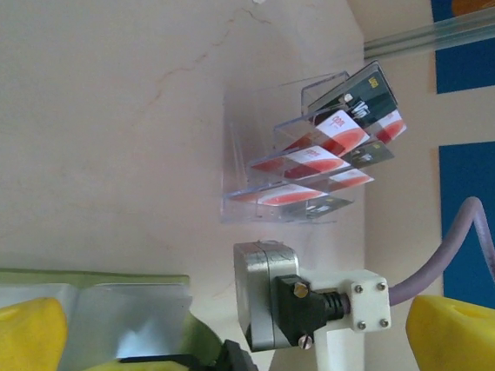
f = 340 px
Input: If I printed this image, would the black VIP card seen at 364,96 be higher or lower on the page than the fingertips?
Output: higher
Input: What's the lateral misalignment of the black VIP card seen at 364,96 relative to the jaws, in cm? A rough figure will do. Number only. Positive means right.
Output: +9
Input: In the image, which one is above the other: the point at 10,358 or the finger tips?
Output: the finger tips
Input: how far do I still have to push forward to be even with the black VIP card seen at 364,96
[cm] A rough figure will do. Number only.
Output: 18
